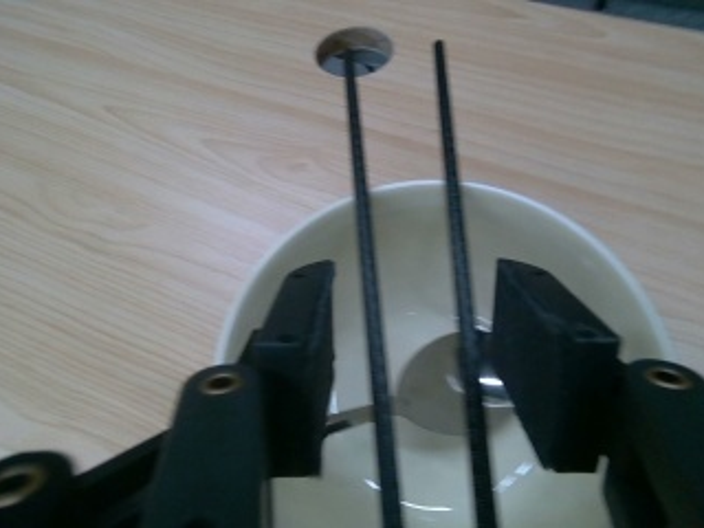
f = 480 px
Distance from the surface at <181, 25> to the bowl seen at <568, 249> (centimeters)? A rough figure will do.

The distance is about 31 centimetres.

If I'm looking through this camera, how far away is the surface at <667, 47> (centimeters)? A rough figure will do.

Roughly 27 centimetres from the viewpoint.

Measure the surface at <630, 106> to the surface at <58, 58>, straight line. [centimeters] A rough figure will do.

About 36 centimetres.

